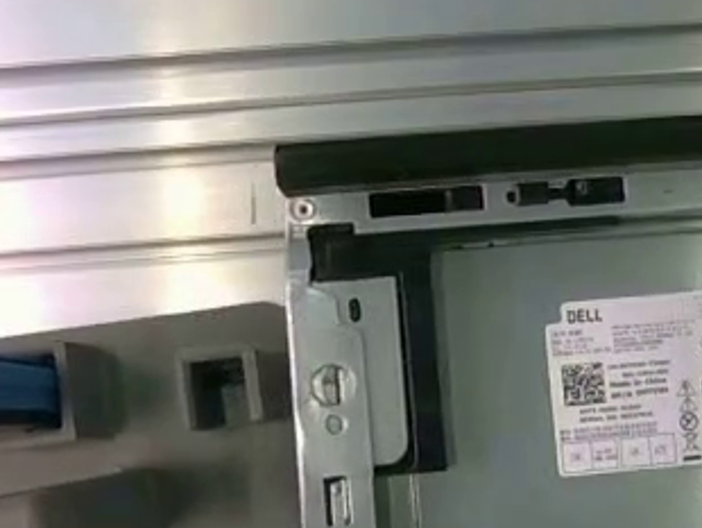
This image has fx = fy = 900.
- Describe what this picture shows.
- A metal computer part with a printed label and black trim sits against ridged, shiny metal, with a grey holder containing something blue at the lower left.
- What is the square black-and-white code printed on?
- It is printed on the white label stuck to the grey metal panel.
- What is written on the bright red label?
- The label is white, not red; it says DELL.
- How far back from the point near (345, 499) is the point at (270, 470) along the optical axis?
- I'd say 6.5 in.
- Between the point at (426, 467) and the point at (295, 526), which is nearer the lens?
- The closer one is the point at (426, 467).
